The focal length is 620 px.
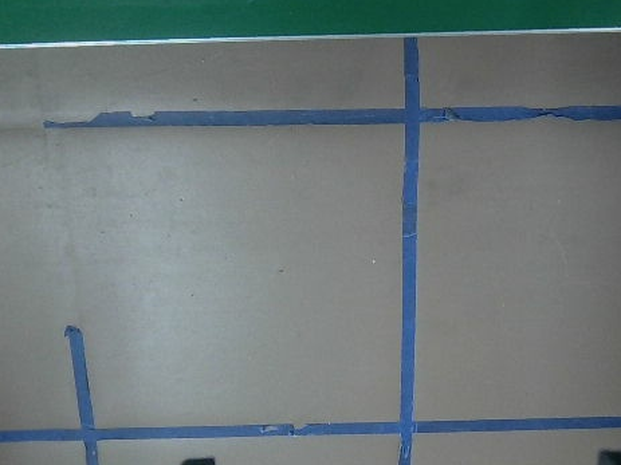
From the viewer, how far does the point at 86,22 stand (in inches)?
13.83

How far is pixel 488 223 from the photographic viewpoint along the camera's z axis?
0.44 metres

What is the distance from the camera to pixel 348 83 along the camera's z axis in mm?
421

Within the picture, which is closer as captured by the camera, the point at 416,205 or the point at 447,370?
the point at 416,205

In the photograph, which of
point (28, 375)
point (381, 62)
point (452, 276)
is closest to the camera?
point (381, 62)

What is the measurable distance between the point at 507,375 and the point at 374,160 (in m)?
0.20

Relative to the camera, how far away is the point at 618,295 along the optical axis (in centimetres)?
44.8

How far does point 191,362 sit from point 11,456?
16.4 cm

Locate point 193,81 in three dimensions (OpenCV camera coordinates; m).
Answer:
(-0.077, -0.101, 0.425)

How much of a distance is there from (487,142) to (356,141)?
9.1 cm

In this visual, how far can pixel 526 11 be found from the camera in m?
0.34

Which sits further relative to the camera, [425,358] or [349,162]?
[425,358]

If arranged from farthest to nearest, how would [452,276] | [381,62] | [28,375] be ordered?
[28,375]
[452,276]
[381,62]

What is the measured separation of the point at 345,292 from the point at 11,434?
282mm

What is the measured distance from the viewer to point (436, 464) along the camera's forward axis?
0.49m

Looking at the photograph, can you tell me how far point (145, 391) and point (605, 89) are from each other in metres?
0.40

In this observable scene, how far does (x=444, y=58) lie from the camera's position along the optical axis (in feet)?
1.36

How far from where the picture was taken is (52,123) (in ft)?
1.43

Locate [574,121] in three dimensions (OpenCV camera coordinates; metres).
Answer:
(0.182, -0.077, 0.420)

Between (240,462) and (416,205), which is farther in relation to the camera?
(240,462)

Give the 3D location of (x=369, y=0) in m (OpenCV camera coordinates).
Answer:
(0.032, -0.126, 0.340)

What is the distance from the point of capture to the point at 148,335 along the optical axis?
1.544 feet

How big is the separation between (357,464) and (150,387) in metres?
0.17
